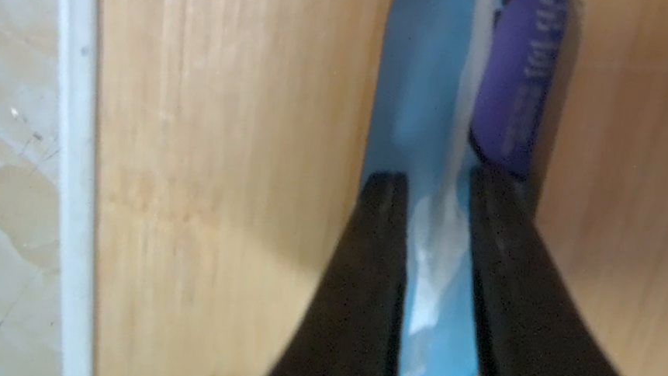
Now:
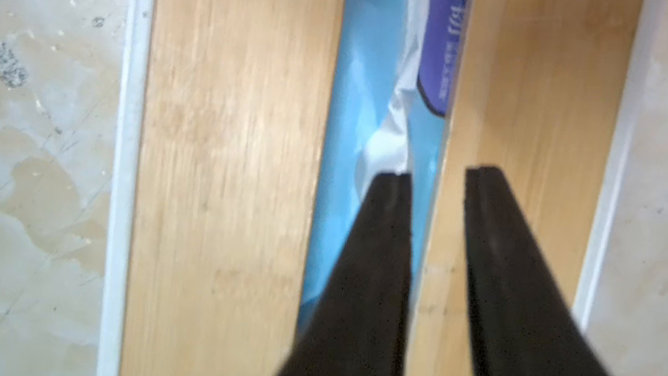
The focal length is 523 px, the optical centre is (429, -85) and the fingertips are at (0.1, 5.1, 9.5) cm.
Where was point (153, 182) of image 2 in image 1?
[117, 268]
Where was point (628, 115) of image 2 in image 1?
out of view
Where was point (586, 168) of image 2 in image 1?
out of view
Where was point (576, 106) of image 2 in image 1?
out of view
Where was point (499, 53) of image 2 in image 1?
[617, 113]
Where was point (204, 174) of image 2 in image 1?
[187, 259]
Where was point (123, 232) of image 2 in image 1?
[82, 326]
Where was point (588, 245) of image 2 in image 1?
out of view
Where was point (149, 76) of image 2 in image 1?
[99, 135]
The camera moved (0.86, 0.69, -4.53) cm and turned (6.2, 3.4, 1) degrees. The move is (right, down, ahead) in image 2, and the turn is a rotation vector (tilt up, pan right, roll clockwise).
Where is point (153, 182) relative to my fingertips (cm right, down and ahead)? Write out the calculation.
Match in image 1: (117, 268)
Lens distortion: small
Corrected for the turn = (117, 268) rotated by (-6.2, -3.4, -1) degrees = (51, 381)
Parallax in y = 381 - 182 = 199 px
Pixels from centre = 381 - (-85) = 466 px
Depth = (focal length * move down - pixels from centre * move ahead) / parallax = (523 * 0.69 - 466 * (-4.53)) / 199 = (360.87 - (-2110.98)) / 199 = 2471.85 / 199 = 12.4 cm
Right of the camera: about -6.6 cm
Down from the camera: about 5.9 cm
Offset = (right, down, depth) - fingertips = (-6.6, 5.9, 12.4) - (0.1, 5.1, 9.5) = (-6.7, 0.8, 2.9) cm
Is that point where the fingertips would close? no
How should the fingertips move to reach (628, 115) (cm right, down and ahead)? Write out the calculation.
Match in image 1: out of view, so can't triangulate
Depth by eye: about 13.2 cm
Right of the camera: about 5.0 cm
Down from the camera: about 4.7 cm
Offset = (right, down, depth) - fingertips = (5.0, 4.7, 13.2) - (0.1, 5.1, 9.5) = (4.9, -0.4, 3.7) cm
Is that point where the fingertips would close? no
